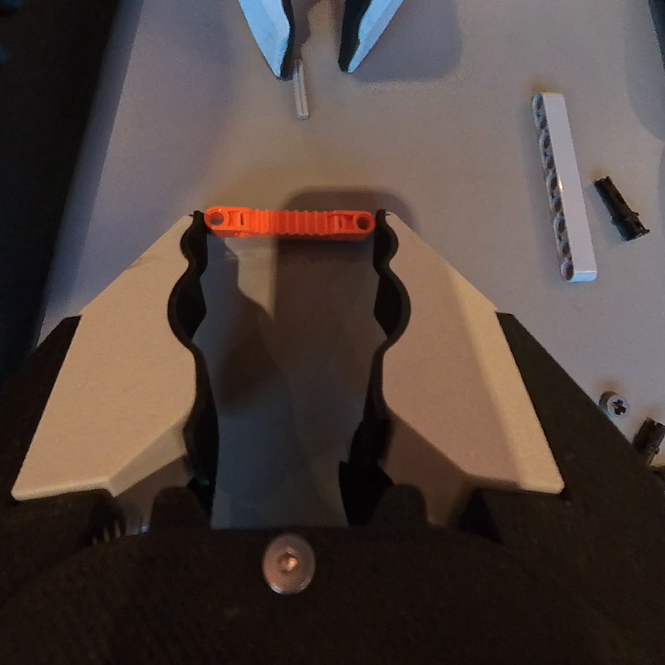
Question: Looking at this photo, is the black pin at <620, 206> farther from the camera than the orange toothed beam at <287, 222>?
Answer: Yes.

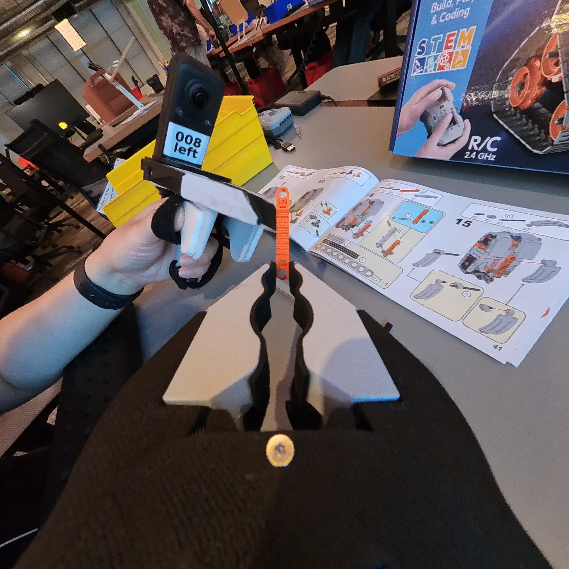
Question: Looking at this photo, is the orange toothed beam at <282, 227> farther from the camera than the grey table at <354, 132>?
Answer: No.

